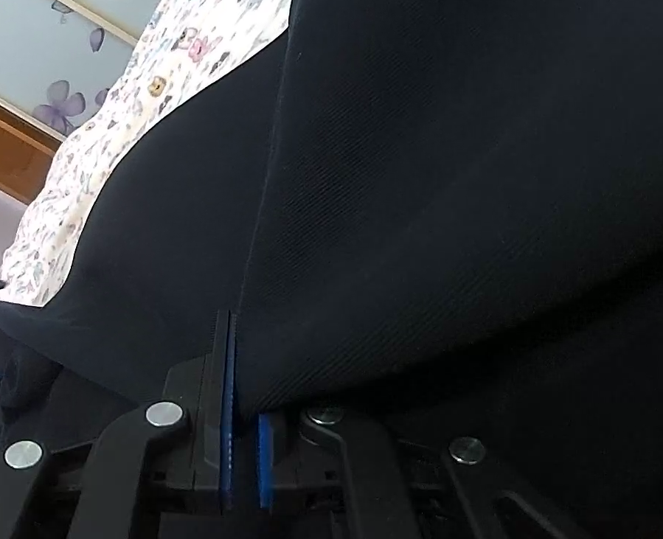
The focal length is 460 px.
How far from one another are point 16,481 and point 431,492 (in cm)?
6.8

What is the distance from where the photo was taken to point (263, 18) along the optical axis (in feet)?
0.77

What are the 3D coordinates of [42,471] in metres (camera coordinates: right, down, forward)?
(-0.045, 0.035, 0.058)

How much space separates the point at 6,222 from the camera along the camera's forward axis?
2728 mm

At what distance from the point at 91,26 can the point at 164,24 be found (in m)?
1.28

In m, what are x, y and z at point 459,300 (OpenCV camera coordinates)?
(0.025, 0.006, 0.088)

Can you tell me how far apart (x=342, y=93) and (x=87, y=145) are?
91.1 centimetres

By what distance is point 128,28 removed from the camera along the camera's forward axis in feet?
5.85

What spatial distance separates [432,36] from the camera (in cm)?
11.4

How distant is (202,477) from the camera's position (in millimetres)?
69

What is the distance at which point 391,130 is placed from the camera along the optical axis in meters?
0.12

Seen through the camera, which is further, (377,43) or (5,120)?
(5,120)

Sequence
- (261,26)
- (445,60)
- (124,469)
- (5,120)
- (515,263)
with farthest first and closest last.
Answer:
(5,120), (261,26), (445,60), (515,263), (124,469)

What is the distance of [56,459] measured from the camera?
0.07 metres

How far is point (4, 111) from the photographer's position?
1.89 metres

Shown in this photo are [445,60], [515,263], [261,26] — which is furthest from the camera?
[261,26]

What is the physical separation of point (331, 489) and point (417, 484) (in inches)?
0.59

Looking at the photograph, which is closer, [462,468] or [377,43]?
[462,468]

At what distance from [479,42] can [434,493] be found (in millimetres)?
110

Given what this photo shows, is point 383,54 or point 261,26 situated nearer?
point 383,54

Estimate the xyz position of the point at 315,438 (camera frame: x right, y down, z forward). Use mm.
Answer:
(-2, 32, 82)

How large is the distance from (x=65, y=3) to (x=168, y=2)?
1220mm

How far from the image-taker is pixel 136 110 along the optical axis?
1.403 feet
